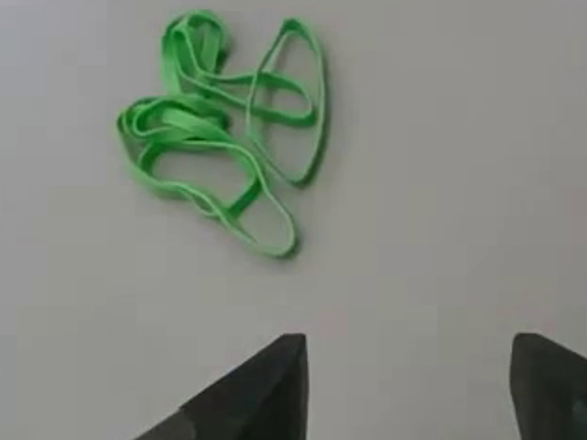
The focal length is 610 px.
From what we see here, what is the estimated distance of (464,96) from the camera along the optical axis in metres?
0.230

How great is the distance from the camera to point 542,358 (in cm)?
8.8

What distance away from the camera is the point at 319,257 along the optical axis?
0.697 ft

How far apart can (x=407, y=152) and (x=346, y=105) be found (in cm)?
3.4

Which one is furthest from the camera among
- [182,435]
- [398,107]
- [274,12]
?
[274,12]

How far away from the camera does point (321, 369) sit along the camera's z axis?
0.194 m

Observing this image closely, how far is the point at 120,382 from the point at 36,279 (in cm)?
5.7

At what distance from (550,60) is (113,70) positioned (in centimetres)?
18.3

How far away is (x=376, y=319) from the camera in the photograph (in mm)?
197

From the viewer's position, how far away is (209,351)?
0.674 ft

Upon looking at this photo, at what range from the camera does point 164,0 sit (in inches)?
11.48

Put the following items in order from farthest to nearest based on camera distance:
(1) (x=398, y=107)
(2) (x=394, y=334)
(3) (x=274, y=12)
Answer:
(3) (x=274, y=12) > (1) (x=398, y=107) > (2) (x=394, y=334)

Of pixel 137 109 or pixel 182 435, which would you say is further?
pixel 137 109

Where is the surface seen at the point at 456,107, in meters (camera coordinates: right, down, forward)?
(0.062, -0.042, 0.228)

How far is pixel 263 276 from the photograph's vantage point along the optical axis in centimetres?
21.4

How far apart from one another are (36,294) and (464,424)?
16.0 cm

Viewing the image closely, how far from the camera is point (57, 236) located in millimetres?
242

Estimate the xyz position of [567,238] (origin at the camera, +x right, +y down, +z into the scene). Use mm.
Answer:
(91, 6, 195)

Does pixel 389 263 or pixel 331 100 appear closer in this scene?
pixel 389 263

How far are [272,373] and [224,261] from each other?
0.446ft

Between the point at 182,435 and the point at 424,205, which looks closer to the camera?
the point at 182,435

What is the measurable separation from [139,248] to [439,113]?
0.123 m

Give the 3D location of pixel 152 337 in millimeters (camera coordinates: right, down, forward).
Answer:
(-48, 41, 213)
